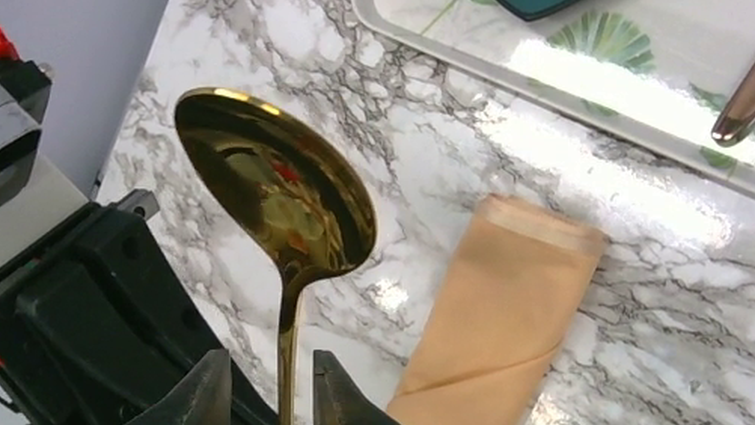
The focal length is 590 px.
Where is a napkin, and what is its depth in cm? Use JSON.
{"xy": [523, 264], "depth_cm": 36.6}
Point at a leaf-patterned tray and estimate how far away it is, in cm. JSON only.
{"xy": [644, 61], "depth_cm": 34.4}
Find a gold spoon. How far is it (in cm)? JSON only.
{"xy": [288, 189], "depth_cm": 10.6}
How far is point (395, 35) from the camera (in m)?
0.44
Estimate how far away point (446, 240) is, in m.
0.43
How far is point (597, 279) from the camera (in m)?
0.36
